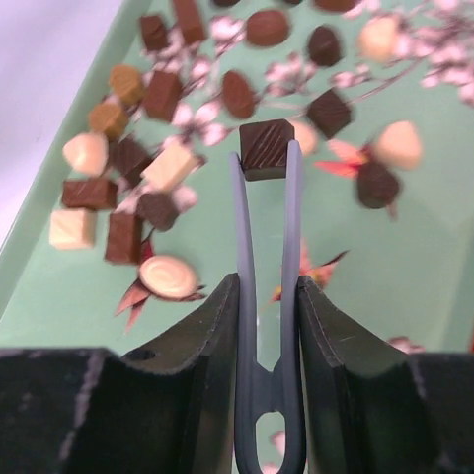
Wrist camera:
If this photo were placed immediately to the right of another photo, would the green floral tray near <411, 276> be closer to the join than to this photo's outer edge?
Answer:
No.
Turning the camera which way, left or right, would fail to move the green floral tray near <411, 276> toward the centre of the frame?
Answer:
Left.
